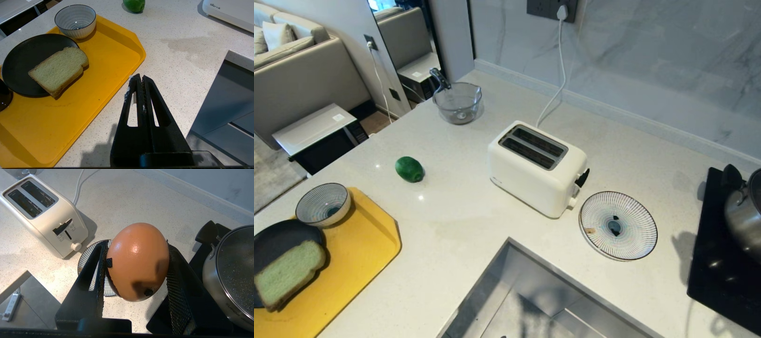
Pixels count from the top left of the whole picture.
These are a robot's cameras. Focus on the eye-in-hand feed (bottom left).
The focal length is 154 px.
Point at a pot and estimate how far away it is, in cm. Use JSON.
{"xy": [242, 281], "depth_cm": 32.5}
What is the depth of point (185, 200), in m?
0.59
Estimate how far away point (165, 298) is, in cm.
42.6
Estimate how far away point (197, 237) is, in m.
0.37
